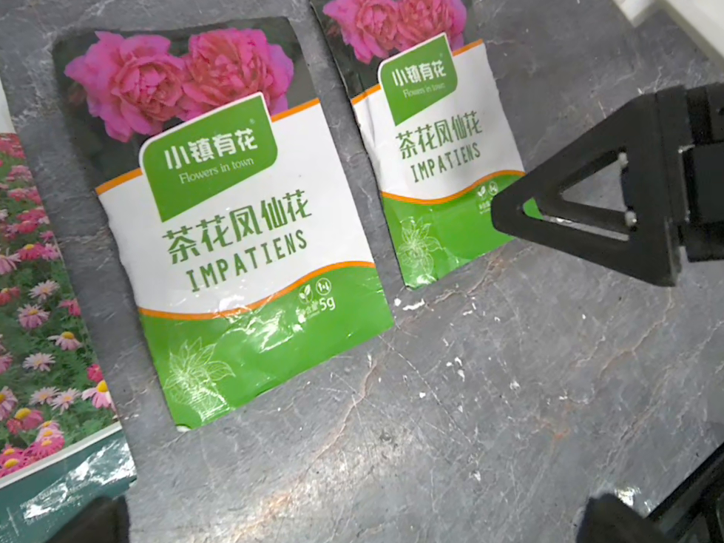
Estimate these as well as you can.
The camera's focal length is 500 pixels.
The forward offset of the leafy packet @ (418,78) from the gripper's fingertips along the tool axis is 20.8 centimeters.
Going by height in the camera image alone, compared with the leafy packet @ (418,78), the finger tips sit lower.
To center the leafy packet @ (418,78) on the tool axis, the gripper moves 3.6 centimeters right and 3.6 centimeters up.
